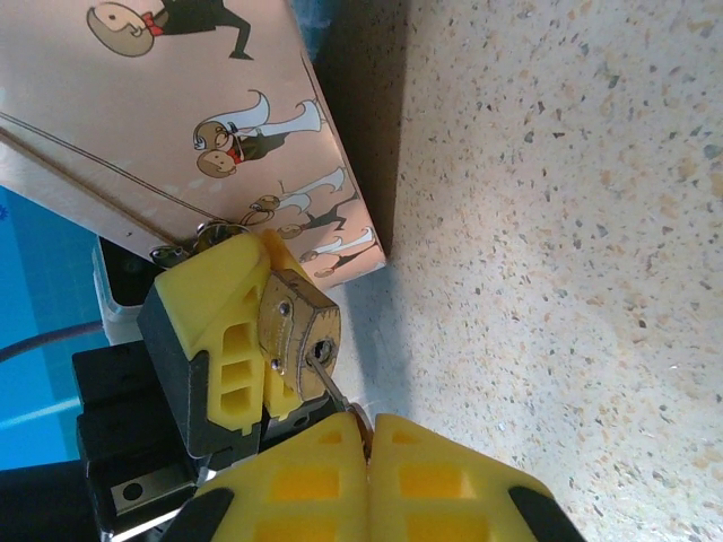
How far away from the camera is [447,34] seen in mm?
156

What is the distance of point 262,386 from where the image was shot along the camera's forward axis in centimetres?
14.7

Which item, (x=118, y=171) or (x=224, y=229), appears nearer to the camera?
(x=118, y=171)

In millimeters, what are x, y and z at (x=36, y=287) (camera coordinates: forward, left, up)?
(706, 527, -19)

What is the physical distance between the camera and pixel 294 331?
0.393 feet

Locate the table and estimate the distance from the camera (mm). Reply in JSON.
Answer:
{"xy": [542, 226], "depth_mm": 136}

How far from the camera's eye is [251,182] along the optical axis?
14.5cm

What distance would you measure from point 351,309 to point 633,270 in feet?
1.013

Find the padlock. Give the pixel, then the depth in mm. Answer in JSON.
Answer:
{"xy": [296, 325], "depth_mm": 119}

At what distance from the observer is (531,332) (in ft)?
0.513

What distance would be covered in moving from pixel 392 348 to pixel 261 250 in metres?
0.201

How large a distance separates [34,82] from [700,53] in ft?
0.445

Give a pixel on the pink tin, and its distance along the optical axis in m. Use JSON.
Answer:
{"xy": [170, 113], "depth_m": 0.113}

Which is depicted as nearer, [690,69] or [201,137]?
[690,69]

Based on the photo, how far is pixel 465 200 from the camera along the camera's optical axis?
0.174m

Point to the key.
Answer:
[329,383]

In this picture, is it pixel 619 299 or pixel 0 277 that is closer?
pixel 619 299

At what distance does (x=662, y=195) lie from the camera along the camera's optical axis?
0.097 meters

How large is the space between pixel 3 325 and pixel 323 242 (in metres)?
0.732

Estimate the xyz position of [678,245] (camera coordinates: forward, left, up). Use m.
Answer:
(0.096, -0.069, 0.007)

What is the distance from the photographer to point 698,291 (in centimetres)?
9.5
